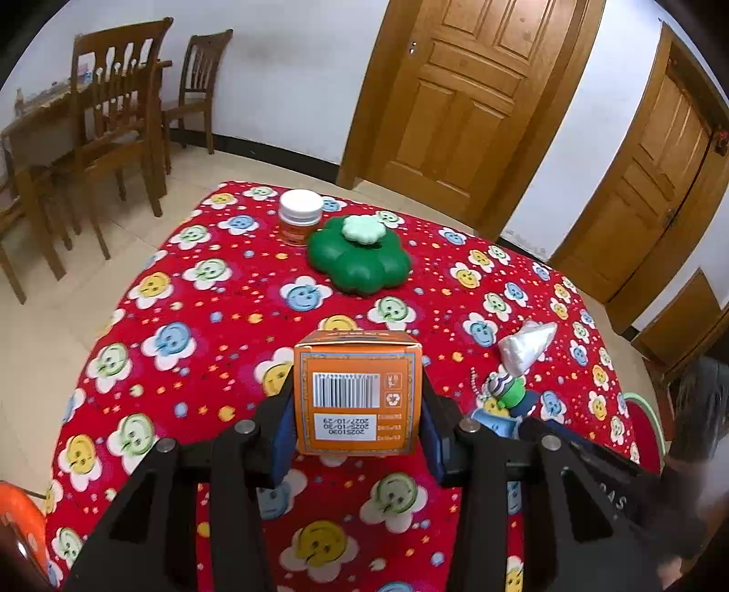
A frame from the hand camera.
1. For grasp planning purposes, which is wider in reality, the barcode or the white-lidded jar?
The white-lidded jar.
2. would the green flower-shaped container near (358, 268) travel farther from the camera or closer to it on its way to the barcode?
Closer.
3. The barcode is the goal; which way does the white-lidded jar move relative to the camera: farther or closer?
Closer.
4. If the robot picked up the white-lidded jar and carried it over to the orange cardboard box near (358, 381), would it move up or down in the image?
Down.
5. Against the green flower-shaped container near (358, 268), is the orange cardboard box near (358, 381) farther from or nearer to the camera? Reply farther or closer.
Closer.
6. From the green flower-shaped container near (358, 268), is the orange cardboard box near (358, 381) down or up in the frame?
Down.
